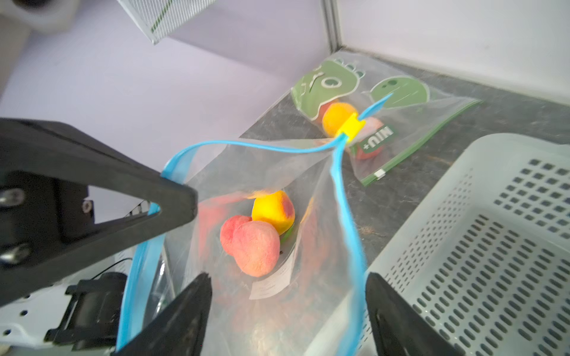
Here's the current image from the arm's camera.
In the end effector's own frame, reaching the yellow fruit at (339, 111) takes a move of 102 mm to the right, 12 mm up and 345 mm forward.
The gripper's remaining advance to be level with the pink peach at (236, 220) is 203 mm.
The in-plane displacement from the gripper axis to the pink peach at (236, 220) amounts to 86 mm to the left and 128 mm down.
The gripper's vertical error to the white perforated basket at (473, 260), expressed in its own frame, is 123 mm down.
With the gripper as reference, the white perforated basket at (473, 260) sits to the right.
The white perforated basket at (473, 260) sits 260 mm from the camera.
